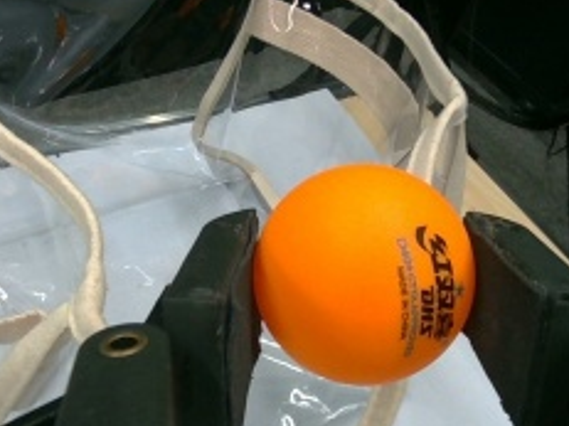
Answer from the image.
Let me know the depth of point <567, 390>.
~0.070 m
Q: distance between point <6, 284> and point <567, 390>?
~0.354 m
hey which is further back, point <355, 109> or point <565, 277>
point <355, 109>
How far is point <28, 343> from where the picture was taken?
~0.149 m
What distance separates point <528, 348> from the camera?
~0.070 m
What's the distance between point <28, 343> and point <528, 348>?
~0.130 m
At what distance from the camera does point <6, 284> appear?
~0.350 m
